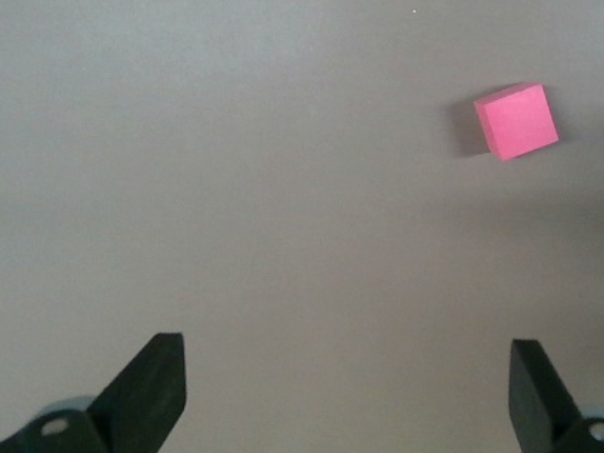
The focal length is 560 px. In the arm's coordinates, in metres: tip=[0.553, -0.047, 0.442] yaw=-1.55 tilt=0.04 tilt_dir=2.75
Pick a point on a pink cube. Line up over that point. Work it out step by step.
Pink cube: pixel (516, 117)
Going straight down, the gripper lands at: (380, 166)
Error right in the image: about 0.134 m
Error up in the image: about 0.054 m
Image right, in the arm's axes = (cos(yaw), sin(yaw)) = (cos(-1.55), sin(-1.55)) = (0.021, -1.000)
Image up, in the arm's axes = (-sin(yaw), cos(yaw)) = (1.000, 0.021)
Move = error right * image right + error up * image up = 0.134 * (0.021, -1.000) + 0.054 * (1.000, 0.021) = (0.057, -0.133) m
New position = tip + move = (0.553, -0.047) + (0.057, -0.133) = (0.610, -0.180) m
Distance to move = sqrt(0.057^2 + (-0.133)^2) = 0.145 m
Lined up before moving (within 0.02 m)? 0.145 >= 0.02, so no
